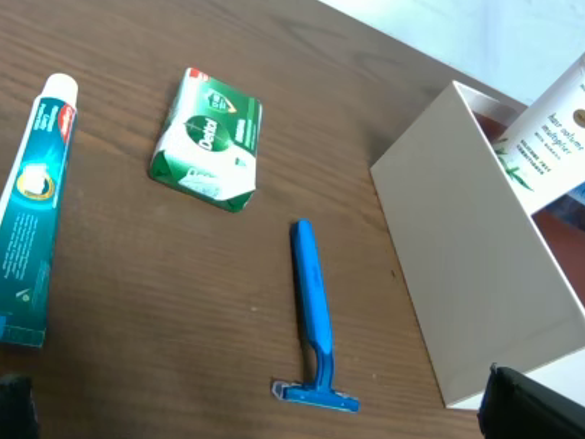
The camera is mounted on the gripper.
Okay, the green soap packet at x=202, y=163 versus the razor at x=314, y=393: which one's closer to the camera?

the razor

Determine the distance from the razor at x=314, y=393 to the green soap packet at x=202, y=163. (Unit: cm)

12.9 cm

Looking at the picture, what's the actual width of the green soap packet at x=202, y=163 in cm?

5.4 cm

